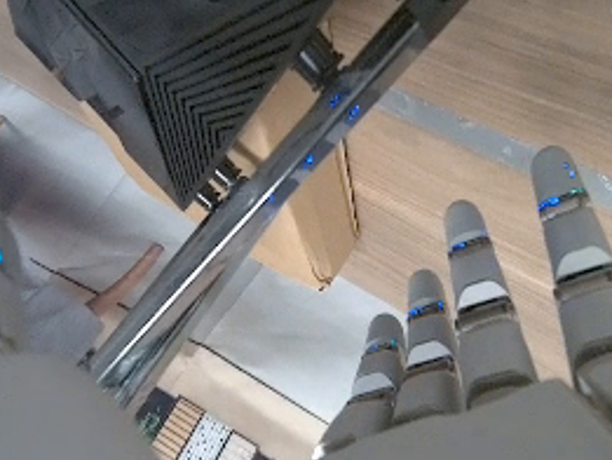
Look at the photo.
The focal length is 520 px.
From the camera's viewpoint, the closer of the spot at (45, 306) and the spot at (62, 179) is the spot at (45, 306).
Along the camera's viewing axis, the spot at (284, 226) is 34.7cm out.
Comparing the spot at (498, 80) with the spot at (327, 224), the nearer to the camera is the spot at (498, 80).
Going straight from the spot at (62, 179) to the spot at (287, 310) covers 39.7cm.
The spot at (245, 454) is at a depth of 47.5cm.
